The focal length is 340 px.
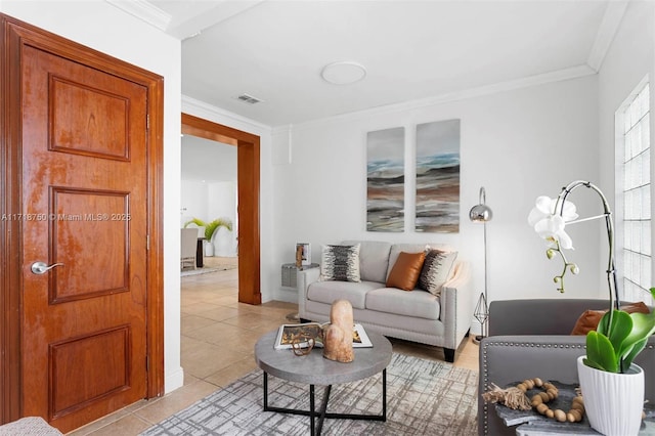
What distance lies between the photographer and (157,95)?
2.34 meters

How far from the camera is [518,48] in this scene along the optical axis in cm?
274

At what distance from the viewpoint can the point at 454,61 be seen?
2.96 metres

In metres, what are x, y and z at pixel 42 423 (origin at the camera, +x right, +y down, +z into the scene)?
(-0.99, 0.71, 1.18)

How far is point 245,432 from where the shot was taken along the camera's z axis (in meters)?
1.92

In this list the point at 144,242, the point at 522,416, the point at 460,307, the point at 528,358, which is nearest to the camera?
the point at 522,416

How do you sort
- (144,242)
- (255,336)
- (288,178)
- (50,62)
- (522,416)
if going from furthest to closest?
(288,178)
(255,336)
(144,242)
(50,62)
(522,416)

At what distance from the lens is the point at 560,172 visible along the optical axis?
324cm

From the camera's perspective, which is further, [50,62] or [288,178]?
[288,178]

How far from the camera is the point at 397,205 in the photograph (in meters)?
4.10

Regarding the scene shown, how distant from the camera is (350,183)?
4.46 metres

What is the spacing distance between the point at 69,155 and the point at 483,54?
3061mm

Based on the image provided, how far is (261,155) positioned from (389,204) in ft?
6.75

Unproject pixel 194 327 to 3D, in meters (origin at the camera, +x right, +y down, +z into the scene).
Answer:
(-1.50, 1.23, 3.87)

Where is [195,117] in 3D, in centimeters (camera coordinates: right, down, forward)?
(-153, -117, 397)

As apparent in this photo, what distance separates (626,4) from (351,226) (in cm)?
315

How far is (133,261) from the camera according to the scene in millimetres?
2221

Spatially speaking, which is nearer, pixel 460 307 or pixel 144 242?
pixel 144 242

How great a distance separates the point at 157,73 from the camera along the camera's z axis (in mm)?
2338

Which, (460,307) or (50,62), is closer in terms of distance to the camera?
(50,62)

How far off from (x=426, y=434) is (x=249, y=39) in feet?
9.46

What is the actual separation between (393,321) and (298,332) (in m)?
1.28

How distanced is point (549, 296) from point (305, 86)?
3.17 metres
